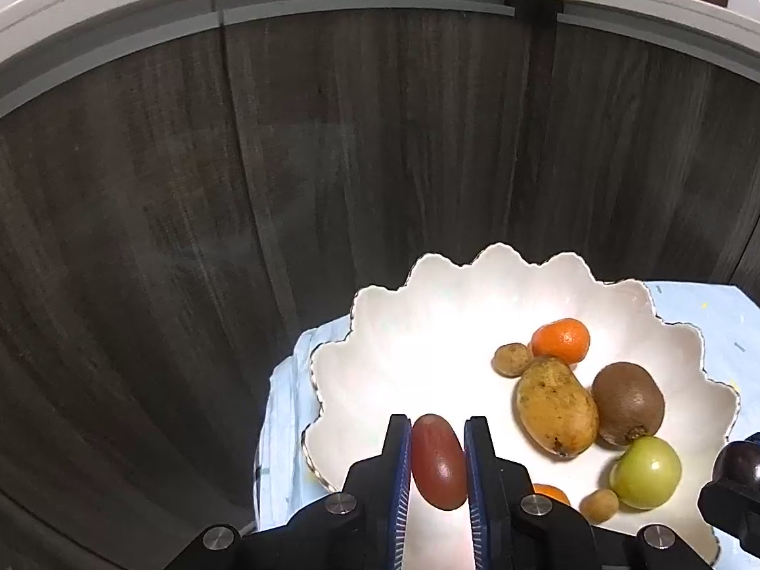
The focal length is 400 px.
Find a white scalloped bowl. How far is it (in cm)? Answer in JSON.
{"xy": [377, 352], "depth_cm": 27.7}
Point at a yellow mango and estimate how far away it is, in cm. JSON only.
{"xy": [556, 406], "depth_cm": 25.1}
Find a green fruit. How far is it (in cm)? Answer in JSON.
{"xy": [646, 472], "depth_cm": 20.8}
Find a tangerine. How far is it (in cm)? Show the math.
Pixel: (561, 339)
Edge pixels: (535, 331), (589, 347)
Size in pixels = sqrt((589 - 535)^2 + (347 - 331)^2) = 56 px
Real size ≈ 4.4 cm
Distance = focal length * real size / size in pixels = 400 * 4.4 / 56 = 31.4 cm
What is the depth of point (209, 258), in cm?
31.9
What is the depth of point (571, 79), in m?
0.47
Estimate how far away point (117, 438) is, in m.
0.31
